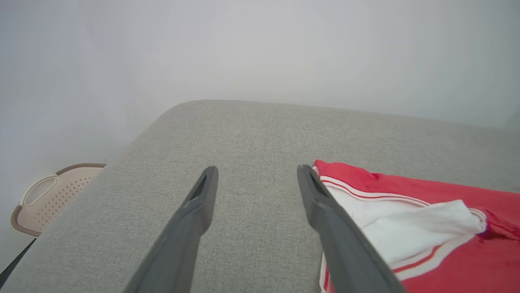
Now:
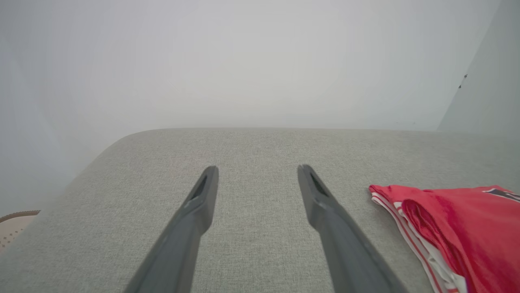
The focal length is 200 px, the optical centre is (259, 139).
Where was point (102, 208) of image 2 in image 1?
[167, 161]
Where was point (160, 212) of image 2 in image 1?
[218, 170]
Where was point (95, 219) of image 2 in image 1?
[162, 170]
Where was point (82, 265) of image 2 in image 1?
[154, 205]
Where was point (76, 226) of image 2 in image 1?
[146, 173]
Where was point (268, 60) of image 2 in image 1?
[322, 36]
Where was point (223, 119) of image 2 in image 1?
[268, 96]
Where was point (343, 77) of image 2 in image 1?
[403, 60]
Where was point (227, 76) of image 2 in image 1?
[278, 52]
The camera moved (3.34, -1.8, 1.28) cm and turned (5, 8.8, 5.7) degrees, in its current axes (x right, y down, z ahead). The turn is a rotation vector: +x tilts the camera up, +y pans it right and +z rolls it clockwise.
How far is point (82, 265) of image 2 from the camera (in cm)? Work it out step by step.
In image 1: (154, 205)
Lens distortion: too large to triangulate
Estimated depth ≈ 20.3 cm
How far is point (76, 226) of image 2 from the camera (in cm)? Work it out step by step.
In image 1: (146, 173)
Lens distortion: too large to triangulate
Estimated depth ≈ 24.8 cm
